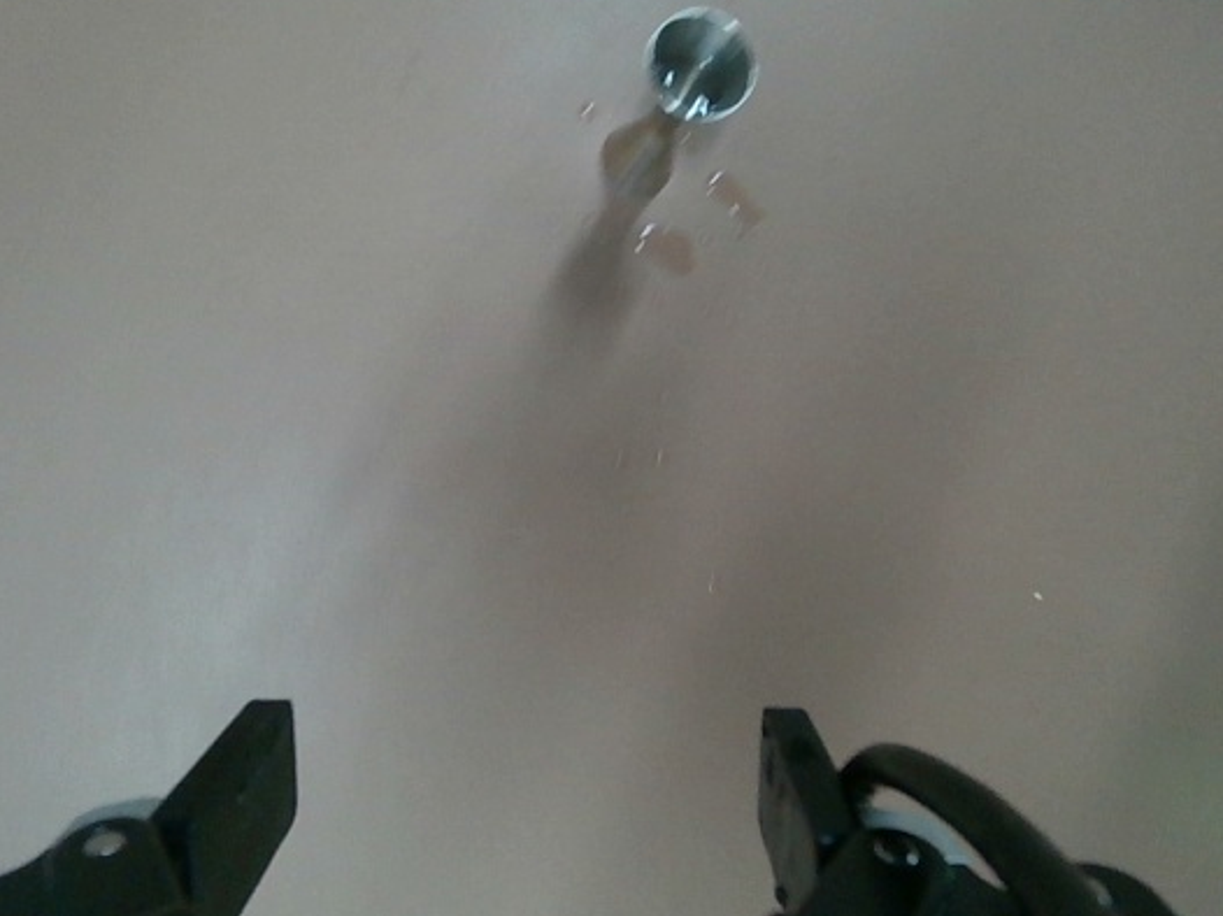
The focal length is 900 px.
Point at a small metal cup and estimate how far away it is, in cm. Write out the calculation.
Position in the image: (703, 63)
Endpoints: (676, 14), (724, 117)
Apparent size = √((724 − 676)² + (117 − 14)²) = 114 px
Physical size ≈ 4.8 cm
Distance = focal length × physical size / apparent size = 900 × 4.8 / 114 = 37.9 cm
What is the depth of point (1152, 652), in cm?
54.4
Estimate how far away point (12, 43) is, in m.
0.446
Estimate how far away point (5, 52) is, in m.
0.445
